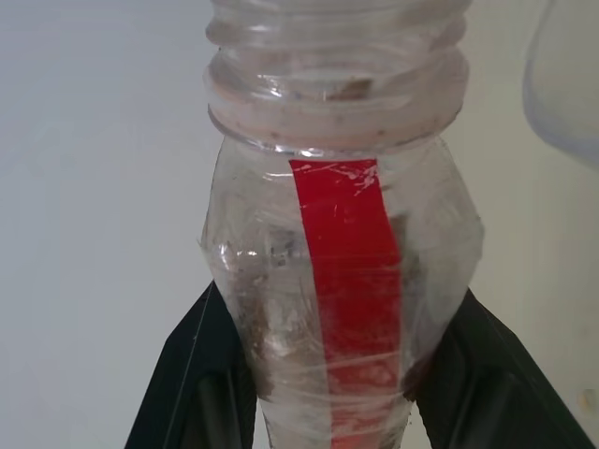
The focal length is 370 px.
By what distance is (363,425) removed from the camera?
0.235ft

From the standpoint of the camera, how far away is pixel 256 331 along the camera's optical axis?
66mm

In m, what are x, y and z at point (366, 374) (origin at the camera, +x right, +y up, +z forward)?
(0.011, -0.026, 0.065)

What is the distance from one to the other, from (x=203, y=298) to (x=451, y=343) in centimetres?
4.6

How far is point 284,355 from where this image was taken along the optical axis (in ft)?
0.214

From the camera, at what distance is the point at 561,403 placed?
0.198 feet

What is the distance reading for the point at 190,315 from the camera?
0.227ft

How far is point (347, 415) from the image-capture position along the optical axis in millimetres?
70

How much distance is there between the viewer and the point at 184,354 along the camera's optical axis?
0.062m

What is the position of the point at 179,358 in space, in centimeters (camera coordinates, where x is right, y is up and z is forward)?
(-2.0, -2.2, 6.2)

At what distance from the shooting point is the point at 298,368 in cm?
6.5

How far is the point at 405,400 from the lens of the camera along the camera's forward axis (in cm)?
7.2

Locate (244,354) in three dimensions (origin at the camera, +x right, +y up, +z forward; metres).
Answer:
(-0.010, -0.023, 0.067)
